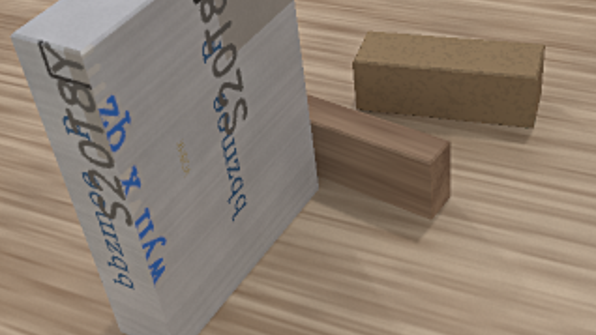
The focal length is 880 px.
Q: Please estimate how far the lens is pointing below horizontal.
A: 40°
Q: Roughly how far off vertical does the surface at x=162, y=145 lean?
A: 0°
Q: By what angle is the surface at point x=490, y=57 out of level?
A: 0°
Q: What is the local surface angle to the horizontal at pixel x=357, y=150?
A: 89°
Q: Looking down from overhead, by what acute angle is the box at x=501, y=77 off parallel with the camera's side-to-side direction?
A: 19°
